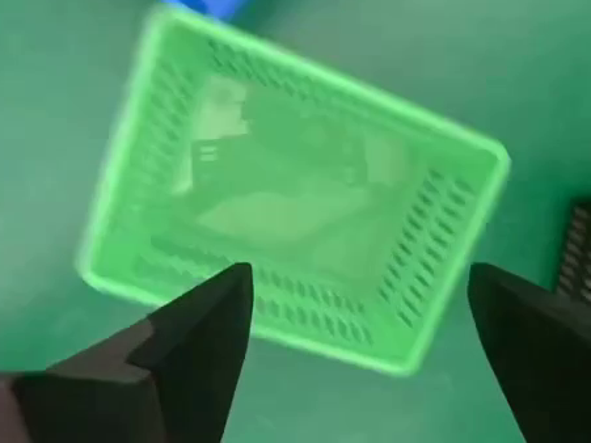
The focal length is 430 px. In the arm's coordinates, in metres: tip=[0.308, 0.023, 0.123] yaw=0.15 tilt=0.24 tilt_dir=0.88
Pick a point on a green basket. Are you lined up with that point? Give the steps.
Green basket: at (285, 172)
Where the gripper would land: (300, 202)
Offset right in the image ≈ -0.009 m
Offset up in the image ≈ 0.016 m
Image right, in the arm's axes = (cos(yaw), sin(yaw)) = (cos(0.15), sin(0.15)) = (0.989, 0.149)
Image up, in the arm's axes = (-sin(yaw), cos(yaw)) = (-0.149, 0.989)
Move = offset right × image right + offset up × image up = -0.009 × (0.989, 0.149) + 0.016 × (-0.149, 0.989) = (-0.011, 0.014) m
Target = tip + move = (0.308, 0.023) + (-0.011, 0.014) = (0.297, 0.037) m
Distance to move = √((-0.011)² + 0.014²) = 0.018 m
Lined up (within 0.02 m)? 0.018 < 0.02, so yes
